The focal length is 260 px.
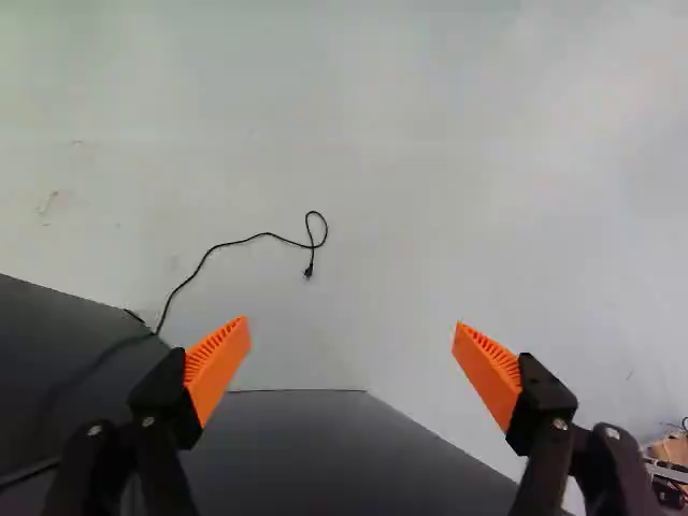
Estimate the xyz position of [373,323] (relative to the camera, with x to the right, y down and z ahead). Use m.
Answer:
(0.068, 0.195, 0.968)

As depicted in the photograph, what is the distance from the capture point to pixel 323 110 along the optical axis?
1.245 meters

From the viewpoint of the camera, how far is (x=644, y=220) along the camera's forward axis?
138.9 centimetres

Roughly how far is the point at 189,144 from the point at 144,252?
49.3 cm

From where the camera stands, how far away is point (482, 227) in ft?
3.897

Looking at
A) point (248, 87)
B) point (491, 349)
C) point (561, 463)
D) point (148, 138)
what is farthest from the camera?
point (248, 87)

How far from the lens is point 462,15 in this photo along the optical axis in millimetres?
1708

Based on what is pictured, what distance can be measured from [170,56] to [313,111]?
731 mm

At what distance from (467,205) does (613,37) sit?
2467 millimetres

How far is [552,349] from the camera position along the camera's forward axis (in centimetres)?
107.2

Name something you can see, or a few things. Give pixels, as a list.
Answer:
- thin black cable (231, 243)

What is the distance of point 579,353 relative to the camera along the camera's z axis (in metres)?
1.093

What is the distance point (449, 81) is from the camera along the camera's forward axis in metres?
1.462

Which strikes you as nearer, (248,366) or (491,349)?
(491,349)

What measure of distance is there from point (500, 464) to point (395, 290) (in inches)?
27.87

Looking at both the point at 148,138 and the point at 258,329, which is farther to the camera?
the point at 148,138

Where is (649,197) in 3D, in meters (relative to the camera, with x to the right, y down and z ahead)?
(1.718, -0.436, 1.449)

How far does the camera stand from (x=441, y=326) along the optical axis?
3.325ft
